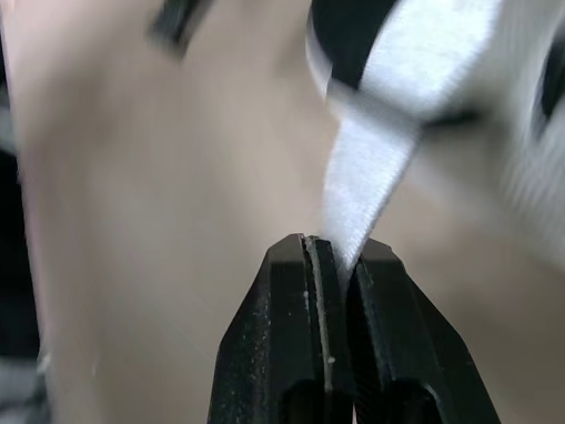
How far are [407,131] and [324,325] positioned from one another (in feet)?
0.11

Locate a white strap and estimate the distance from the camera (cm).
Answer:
(369,163), 7.3 cm

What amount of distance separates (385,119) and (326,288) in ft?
0.10

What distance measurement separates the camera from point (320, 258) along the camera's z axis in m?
0.07

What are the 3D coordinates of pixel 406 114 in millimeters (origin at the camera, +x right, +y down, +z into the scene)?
(20, -16, 70)

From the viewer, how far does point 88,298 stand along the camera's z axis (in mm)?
184

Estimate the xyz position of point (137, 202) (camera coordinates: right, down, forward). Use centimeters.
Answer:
(-6.2, -0.4, 18.7)

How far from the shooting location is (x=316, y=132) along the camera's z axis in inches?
5.98

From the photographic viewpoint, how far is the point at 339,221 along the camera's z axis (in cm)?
7.7

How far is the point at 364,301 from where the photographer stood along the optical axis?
0.217 feet

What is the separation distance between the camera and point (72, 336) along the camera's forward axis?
182 millimetres

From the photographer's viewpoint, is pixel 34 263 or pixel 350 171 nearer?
pixel 350 171

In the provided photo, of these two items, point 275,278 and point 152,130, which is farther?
point 152,130

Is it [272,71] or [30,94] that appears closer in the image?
[272,71]

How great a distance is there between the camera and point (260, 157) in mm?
161

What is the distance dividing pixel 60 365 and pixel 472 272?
164 millimetres

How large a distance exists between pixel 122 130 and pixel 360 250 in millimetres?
168

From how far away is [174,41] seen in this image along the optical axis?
14.0 cm
